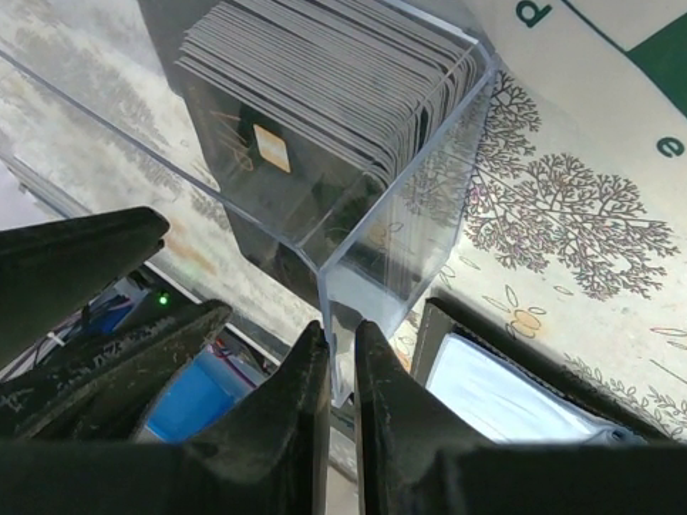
Seen from the camera, of pixel [12, 290] and pixel [532, 306] the further one is pixel [532, 306].
Looking through the camera, pixel [662, 386] is about 0.182 metres away.
The range from the camera to pixel [268, 192] is 0.140 metres.
Relative to the camera, pixel [468, 0] sits at a depth of 0.120 metres.
A string stretched from pixel [532, 306] to pixel [245, 332] would measure 0.371 metres.
Between pixel [352, 90] and pixel [245, 332], the one closer to the camera is pixel [352, 90].
